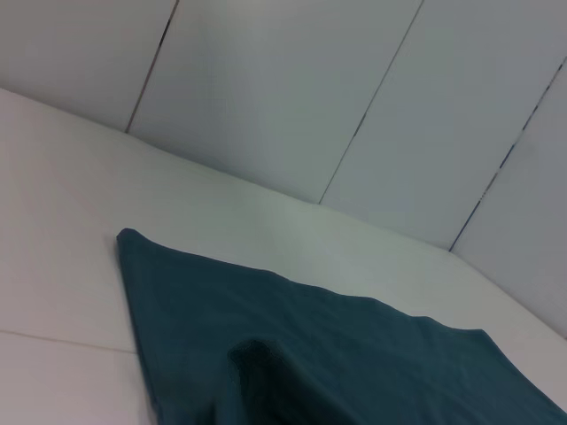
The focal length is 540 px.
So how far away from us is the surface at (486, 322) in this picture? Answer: around 864 millimeters
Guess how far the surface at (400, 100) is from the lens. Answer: around 1057 millimeters
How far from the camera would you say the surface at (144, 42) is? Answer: around 852 millimeters
